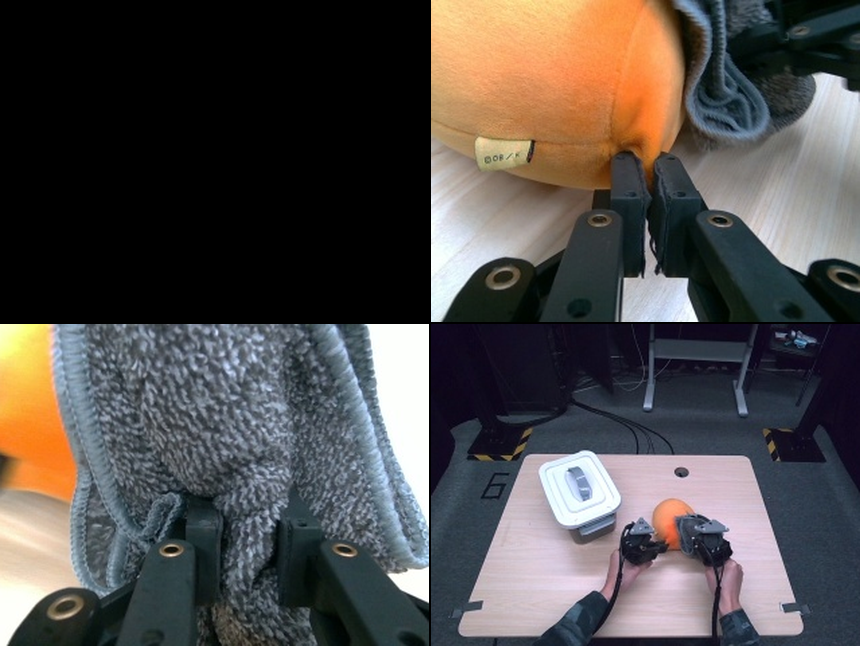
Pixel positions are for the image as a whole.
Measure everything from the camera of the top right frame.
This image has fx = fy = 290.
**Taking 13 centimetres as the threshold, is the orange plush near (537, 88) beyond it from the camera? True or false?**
false

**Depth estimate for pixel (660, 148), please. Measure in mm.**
100 millimetres

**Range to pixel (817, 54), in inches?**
4.5 inches

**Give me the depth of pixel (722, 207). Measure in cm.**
16.9 centimetres

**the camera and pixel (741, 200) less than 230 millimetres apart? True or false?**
true

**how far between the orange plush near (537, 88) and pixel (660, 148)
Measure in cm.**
4.5 centimetres

